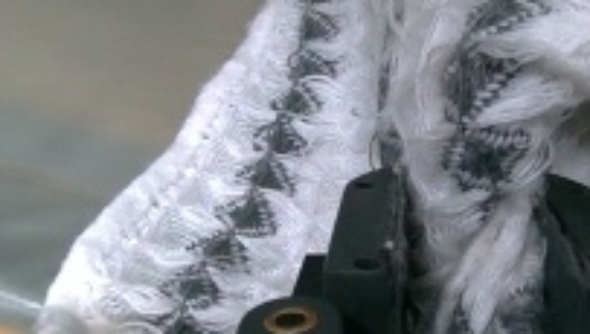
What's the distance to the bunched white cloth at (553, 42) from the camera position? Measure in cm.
7.7
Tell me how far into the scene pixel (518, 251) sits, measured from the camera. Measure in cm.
8.3
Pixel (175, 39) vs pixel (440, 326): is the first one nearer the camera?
No
